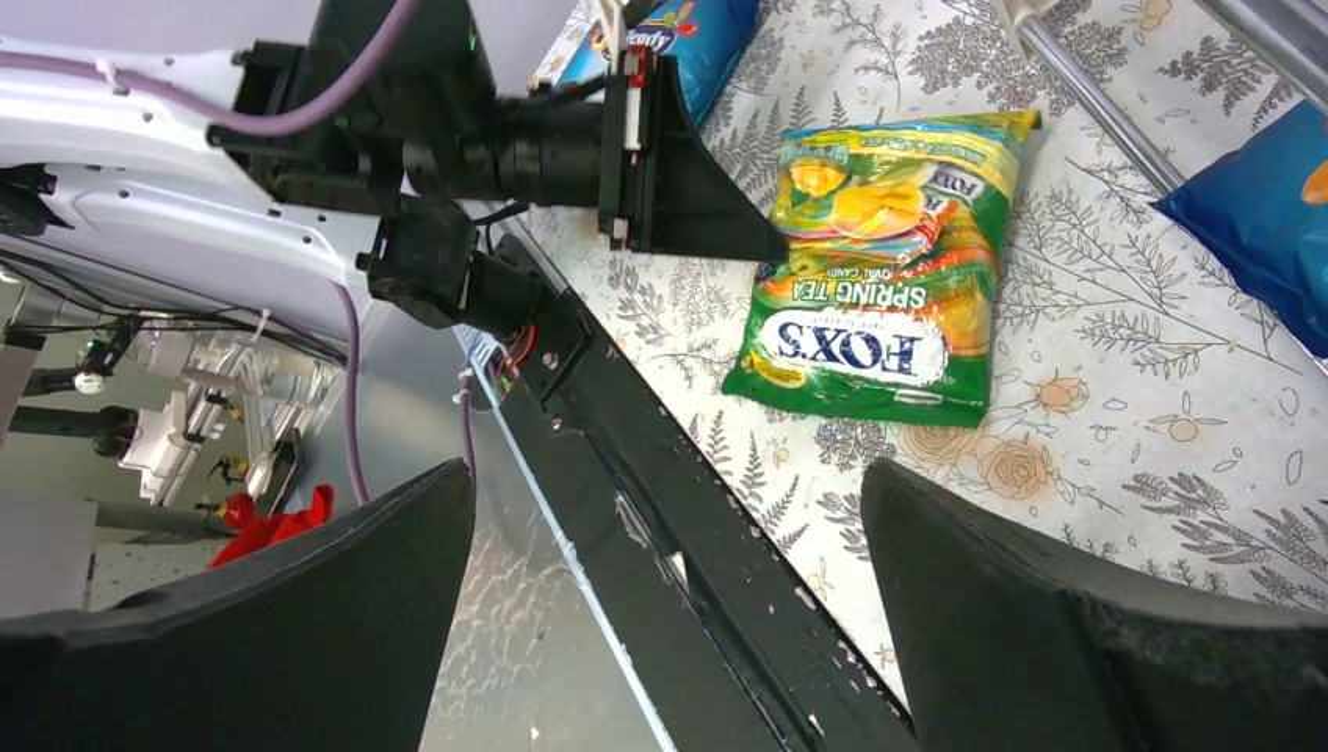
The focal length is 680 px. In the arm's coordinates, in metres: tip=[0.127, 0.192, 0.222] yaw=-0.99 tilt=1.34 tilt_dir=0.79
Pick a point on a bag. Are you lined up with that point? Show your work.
Bag: at (869, 325)
Where the gripper would land, going straight down: (1001, 560)
Offset right in the picture ≈ -0.032 m
Offset up in the picture ≈ 0.115 m
Picture right, in the arm's axes = (cos(yaw), sin(yaw)) = (cos(-0.99), sin(-0.99)) = (0.549, -0.836)
Picture up, in the arm's axes = (-sin(yaw), cos(yaw)) = (0.836, 0.549)
Move = offset right · picture right + offset up · picture up = -0.032 · (0.549, -0.836) + 0.115 · (0.836, 0.549) = (0.079, 0.090) m
Target = tip + move = (0.127, 0.192) + (0.079, 0.090) = (0.206, 0.282) m
Length of the move = √(0.079² + 0.090²) = 0.120 m
Lined up (within 0.02 m)? 0.120 ≥ 0.02, so no
